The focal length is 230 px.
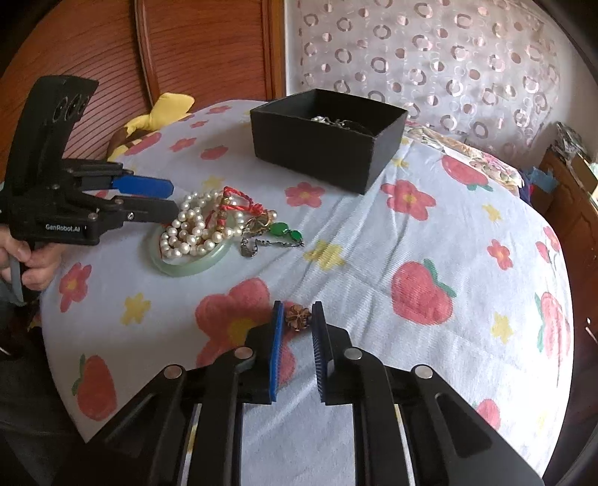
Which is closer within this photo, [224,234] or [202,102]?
[224,234]

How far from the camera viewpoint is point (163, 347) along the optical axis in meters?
0.114

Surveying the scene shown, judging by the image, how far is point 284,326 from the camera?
125 mm

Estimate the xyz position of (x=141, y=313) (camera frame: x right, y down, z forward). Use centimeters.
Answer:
(-10.6, 4.2, 12.6)

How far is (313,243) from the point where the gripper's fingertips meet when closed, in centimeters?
5.5

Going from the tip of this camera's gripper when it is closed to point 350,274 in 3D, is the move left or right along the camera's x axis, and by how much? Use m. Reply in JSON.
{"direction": "right", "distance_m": 0.032}

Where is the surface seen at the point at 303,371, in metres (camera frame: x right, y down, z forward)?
(0.003, 0.062, 0.110)

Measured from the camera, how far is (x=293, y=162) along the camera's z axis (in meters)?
0.208

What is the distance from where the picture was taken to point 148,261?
0.153 meters

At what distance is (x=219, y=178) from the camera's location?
214 millimetres

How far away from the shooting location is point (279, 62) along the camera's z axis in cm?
159.3

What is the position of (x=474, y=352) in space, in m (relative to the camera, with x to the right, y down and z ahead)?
(0.115, 0.065, 0.106)

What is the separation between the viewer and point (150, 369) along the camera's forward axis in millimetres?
104

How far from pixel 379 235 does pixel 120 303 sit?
0.661 ft

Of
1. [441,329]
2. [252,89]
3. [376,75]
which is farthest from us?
[376,75]

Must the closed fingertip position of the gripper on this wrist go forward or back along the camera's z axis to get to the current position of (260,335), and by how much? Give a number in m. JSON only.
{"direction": "back", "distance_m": 0.039}

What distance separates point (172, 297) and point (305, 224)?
0.359 feet

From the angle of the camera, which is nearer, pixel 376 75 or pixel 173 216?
pixel 173 216

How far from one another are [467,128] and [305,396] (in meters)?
2.105

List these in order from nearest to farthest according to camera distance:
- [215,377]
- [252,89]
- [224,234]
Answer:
[215,377]
[224,234]
[252,89]

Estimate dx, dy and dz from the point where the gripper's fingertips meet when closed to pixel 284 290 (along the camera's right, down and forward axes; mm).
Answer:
(-9, -13, 10)

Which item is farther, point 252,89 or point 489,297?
point 252,89

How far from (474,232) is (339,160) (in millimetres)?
142

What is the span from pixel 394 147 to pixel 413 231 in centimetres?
10.9

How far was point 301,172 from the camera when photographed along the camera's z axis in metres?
0.213

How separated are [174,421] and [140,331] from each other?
0.098 meters

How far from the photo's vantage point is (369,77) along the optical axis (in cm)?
145.9
